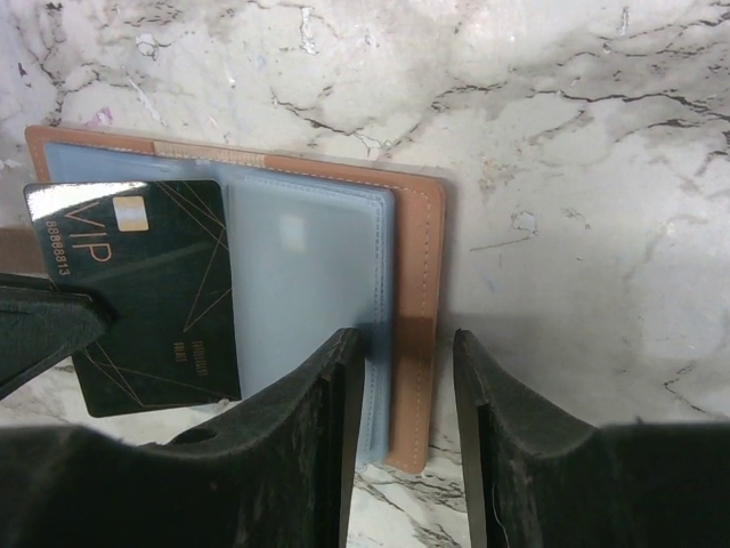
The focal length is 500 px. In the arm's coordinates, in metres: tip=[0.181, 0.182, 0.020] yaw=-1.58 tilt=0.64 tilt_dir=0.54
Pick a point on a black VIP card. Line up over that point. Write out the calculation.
Black VIP card: pixel (131, 236)
Where the gripper would land: (413, 333)
Offset right in the picture ≈ -0.090 m
Offset up in the picture ≈ 0.027 m
Picture right, in the arm's axes = (cos(yaw), sin(yaw)) = (cos(-1.58), sin(-1.58)) = (-0.009, -1.000)
Picture up, in the arm's axes = (-sin(yaw), cos(yaw)) = (1.000, -0.009)
Move = offset right × picture right + offset up × picture up = -0.090 × (-0.009, -1.000) + 0.027 × (1.000, -0.009) = (0.028, 0.090) m
Goal = tip + move = (0.181, 0.182) + (0.028, 0.090) = (0.209, 0.272) m
Length of the move = √(0.028² + 0.090²) = 0.094 m
Lined up to begin with (within 0.02 m)? 0.094 ≥ 0.02, so no
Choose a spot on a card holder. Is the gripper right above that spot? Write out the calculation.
Card holder: pixel (309, 225)
Where the gripper would land: (413, 333)
Offset right in the picture ≈ -0.029 m
Offset up in the picture ≈ 0.033 m
Picture right, in the arm's axes = (cos(yaw), sin(yaw)) = (cos(-1.58), sin(-1.58)) = (-0.009, -1.000)
Picture up, in the arm's axes = (-sin(yaw), cos(yaw)) = (1.000, -0.009)
Move = offset right × picture right + offset up × picture up = -0.029 × (-0.009, -1.000) + 0.033 × (1.000, -0.009) = (0.033, 0.029) m
Goal = tip + move = (0.181, 0.182) + (0.033, 0.029) = (0.214, 0.211) m
Length of the move = √(0.033² + 0.029²) = 0.044 m
Lined up (within 0.02 m)? 0.044 ≥ 0.02, so no
